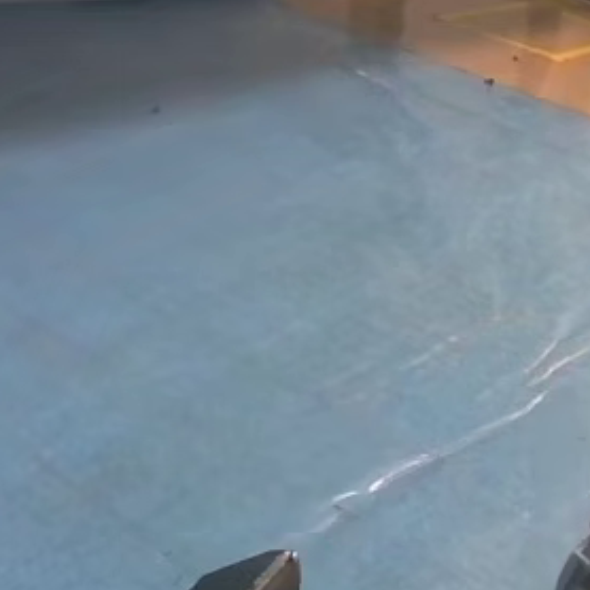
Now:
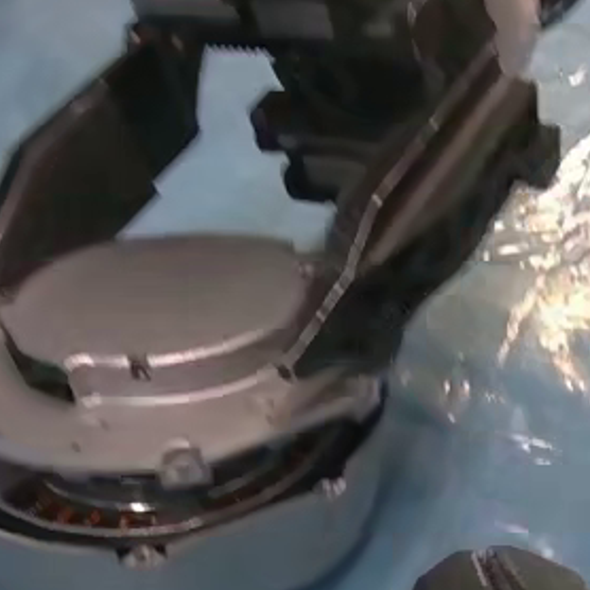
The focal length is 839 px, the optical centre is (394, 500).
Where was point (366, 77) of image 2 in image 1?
out of view
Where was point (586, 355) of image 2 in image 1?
out of view
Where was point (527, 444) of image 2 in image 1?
out of view
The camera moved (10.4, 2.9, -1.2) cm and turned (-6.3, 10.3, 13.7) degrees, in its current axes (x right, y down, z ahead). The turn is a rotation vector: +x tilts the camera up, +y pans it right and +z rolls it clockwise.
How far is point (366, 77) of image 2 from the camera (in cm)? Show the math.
In image 1: out of view, so can't triangulate
Depth by eye ≈ 17.2 cm
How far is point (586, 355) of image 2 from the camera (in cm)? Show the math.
In image 1: out of view, so can't triangulate
Depth by eye ≈ 24.8 cm
